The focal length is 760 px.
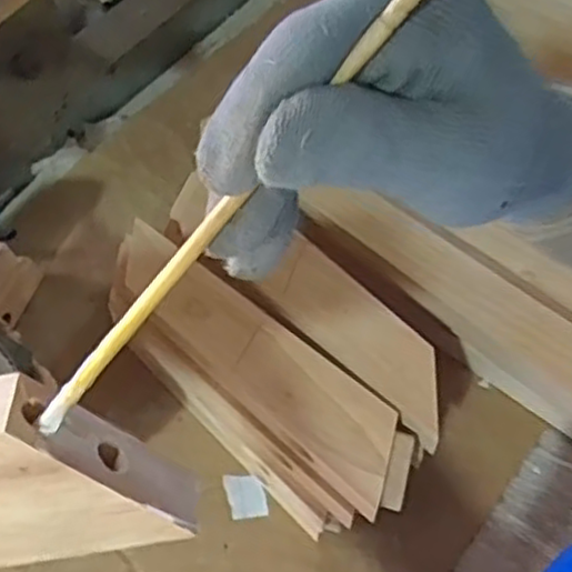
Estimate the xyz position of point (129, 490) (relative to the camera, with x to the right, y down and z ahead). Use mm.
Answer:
(-49, 64, 238)

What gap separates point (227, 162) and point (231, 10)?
833 mm

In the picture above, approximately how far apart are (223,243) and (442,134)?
2.50 inches

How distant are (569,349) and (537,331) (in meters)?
0.026

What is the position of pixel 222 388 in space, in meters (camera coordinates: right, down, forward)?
(-0.049, 0.077, 0.581)

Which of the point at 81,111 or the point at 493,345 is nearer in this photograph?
the point at 493,345

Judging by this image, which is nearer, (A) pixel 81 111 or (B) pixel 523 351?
(B) pixel 523 351

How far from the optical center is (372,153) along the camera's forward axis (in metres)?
0.180

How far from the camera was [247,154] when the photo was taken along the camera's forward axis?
181 millimetres

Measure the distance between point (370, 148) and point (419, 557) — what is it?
1.635 ft

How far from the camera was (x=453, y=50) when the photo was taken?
0.190 meters

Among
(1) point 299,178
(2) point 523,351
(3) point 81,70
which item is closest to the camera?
(1) point 299,178

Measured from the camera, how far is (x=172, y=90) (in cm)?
88.6

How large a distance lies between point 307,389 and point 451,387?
18.2 cm

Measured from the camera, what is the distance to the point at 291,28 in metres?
0.177

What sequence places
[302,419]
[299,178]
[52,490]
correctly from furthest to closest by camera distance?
[302,419] → [52,490] → [299,178]

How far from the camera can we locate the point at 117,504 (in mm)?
234

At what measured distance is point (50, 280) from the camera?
0.743 metres

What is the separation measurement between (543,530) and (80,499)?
1.605ft

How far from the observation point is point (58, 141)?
2.798 feet

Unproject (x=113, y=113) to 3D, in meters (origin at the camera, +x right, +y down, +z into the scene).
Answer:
(-0.207, -0.207, 0.893)

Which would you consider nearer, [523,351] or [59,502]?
[59,502]

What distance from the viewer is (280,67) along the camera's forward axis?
0.176m
